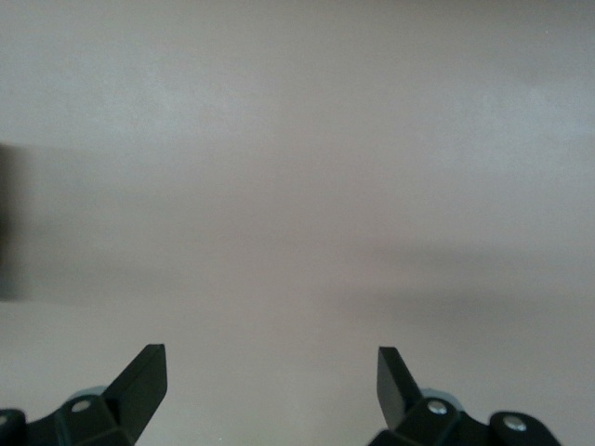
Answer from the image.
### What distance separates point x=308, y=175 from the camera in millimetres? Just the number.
542

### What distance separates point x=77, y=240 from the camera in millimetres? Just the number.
568

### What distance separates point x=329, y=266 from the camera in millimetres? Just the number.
566

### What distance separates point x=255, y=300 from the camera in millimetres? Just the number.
578

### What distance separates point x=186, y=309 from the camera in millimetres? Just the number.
584

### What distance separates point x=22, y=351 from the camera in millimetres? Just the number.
604

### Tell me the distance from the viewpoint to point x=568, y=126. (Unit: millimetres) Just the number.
521

